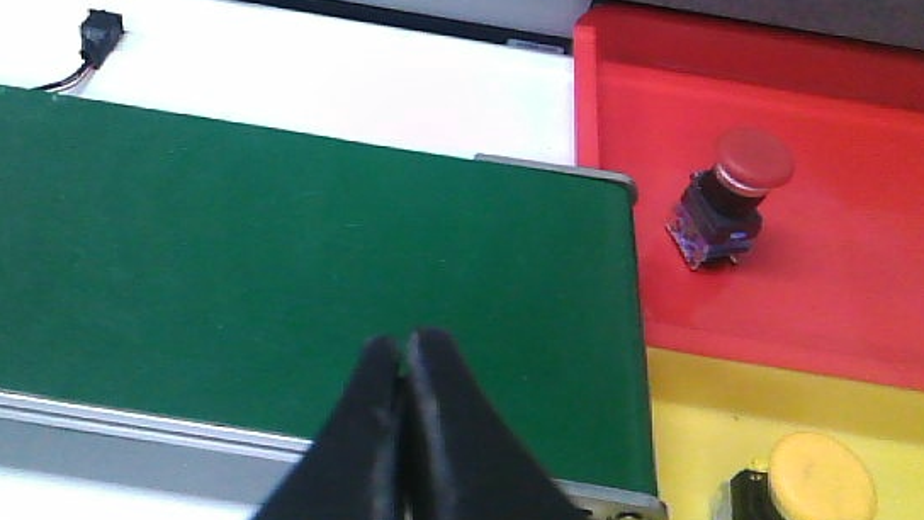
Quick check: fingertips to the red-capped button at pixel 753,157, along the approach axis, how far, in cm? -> 27.0
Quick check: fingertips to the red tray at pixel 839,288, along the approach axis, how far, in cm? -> 28.9
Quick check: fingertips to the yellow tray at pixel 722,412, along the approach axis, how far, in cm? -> 22.0
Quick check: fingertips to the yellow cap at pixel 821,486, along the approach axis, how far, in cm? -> 13.6
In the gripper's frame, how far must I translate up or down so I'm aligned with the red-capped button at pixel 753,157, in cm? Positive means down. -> 6.1
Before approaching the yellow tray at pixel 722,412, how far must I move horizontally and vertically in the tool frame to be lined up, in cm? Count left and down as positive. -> [-14.6, 16.7]
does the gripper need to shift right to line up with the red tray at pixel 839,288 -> yes
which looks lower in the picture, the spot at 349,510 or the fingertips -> the spot at 349,510
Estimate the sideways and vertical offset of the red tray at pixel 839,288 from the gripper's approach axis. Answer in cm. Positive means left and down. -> [-23.0, 14.0]
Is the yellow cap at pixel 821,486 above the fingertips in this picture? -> no
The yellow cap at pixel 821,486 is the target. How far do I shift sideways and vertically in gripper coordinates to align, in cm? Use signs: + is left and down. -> [-14.6, 13.5]
